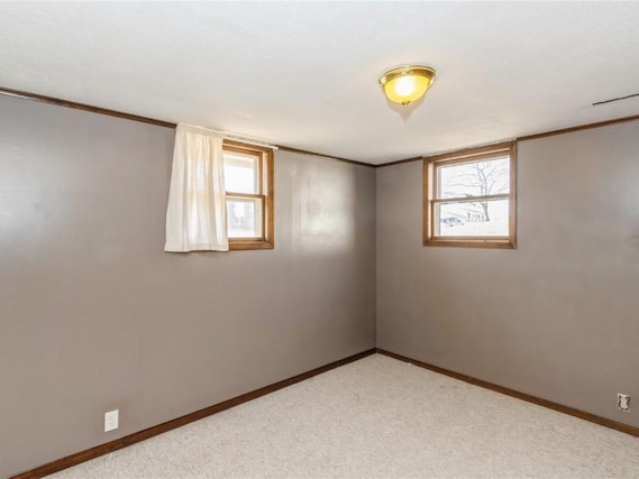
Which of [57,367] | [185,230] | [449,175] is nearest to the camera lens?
[57,367]

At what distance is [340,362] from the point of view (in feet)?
13.7

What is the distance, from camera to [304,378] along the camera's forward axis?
3758 mm

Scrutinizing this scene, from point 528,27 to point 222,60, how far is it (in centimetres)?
139

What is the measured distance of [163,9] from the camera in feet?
4.48

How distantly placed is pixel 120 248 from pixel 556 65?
9.46 feet

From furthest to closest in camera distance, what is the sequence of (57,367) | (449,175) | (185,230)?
1. (449,175)
2. (185,230)
3. (57,367)

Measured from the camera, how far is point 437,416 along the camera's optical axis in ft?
9.95

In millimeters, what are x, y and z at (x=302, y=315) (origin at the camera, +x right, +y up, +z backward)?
(-184, -805, -3777)

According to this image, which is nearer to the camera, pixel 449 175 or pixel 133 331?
pixel 133 331

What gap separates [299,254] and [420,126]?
170cm

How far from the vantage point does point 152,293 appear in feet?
8.74

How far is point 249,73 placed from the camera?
1.93 metres

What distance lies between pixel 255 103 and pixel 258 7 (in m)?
1.05

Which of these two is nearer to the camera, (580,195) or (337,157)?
(580,195)

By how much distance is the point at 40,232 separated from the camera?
2.19m

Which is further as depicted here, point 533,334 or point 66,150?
point 533,334

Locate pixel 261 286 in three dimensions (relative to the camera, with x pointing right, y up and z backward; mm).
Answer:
(-561, -450, -3399)

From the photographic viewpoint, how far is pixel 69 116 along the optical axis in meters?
2.29

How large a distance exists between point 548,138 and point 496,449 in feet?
8.33

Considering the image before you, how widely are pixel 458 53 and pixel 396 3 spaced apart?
0.54 metres

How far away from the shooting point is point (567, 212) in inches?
122

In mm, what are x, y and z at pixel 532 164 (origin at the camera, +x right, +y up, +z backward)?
(1904, 674, -3287)
